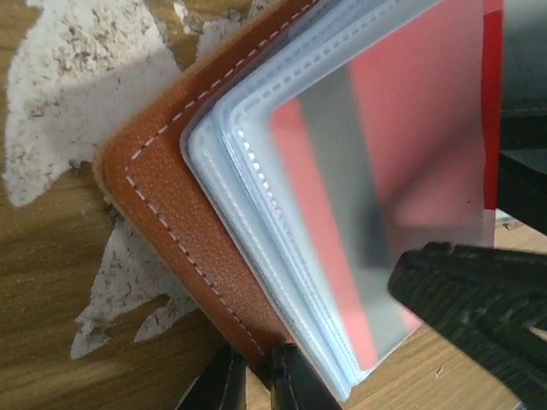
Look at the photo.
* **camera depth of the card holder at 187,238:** 0.07 meters
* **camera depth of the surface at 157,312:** 0.08 meters
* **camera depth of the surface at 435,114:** 0.09 meters
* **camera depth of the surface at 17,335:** 0.06 meters
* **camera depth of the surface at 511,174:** 0.11 meters
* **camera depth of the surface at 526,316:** 0.07 meters
